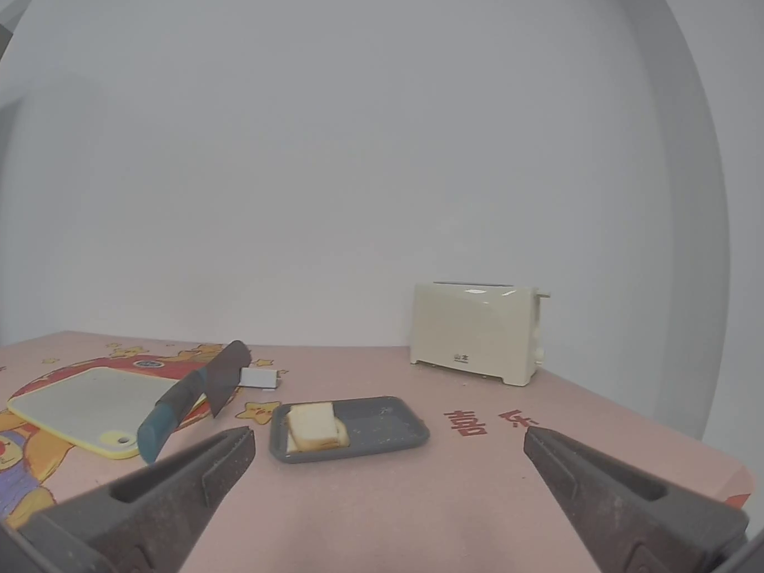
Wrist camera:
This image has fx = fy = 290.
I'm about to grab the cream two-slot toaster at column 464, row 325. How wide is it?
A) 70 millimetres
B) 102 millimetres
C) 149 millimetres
C) 149 millimetres
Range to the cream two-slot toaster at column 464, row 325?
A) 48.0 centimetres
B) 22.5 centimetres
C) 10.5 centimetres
A) 48.0 centimetres
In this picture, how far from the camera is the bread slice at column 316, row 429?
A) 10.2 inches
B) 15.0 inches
A) 10.2 inches
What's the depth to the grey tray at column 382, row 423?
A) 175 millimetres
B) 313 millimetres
B) 313 millimetres
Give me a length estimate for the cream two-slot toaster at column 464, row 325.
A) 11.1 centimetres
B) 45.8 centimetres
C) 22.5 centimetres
C) 22.5 centimetres
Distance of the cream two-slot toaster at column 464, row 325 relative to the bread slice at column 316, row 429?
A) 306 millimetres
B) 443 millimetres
A) 306 millimetres
